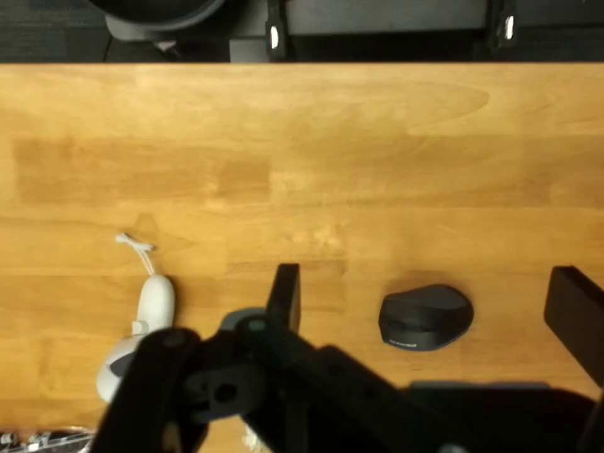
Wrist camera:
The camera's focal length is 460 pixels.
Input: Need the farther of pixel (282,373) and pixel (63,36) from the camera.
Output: Pixel (63,36).
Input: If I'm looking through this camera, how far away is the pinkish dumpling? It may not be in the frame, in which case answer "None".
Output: None
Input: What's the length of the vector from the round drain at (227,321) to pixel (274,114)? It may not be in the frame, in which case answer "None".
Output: None
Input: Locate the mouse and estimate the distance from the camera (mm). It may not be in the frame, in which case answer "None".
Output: (426,317), 480 millimeters
